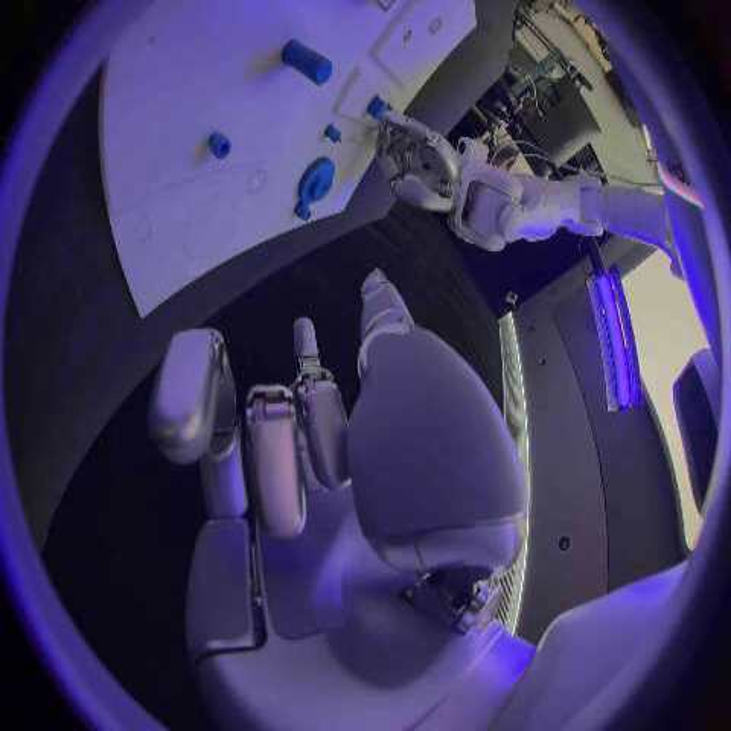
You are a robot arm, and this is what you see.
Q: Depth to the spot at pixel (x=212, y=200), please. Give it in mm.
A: Roughly 136 mm from the viewpoint.
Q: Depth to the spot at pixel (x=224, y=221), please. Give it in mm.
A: Roughly 169 mm from the viewpoint.
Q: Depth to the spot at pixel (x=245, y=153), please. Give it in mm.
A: Roughly 126 mm from the viewpoint.
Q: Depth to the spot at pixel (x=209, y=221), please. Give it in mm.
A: Roughly 151 mm from the viewpoint.
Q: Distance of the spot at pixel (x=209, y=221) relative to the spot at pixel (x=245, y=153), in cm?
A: Close to 6.5 cm.
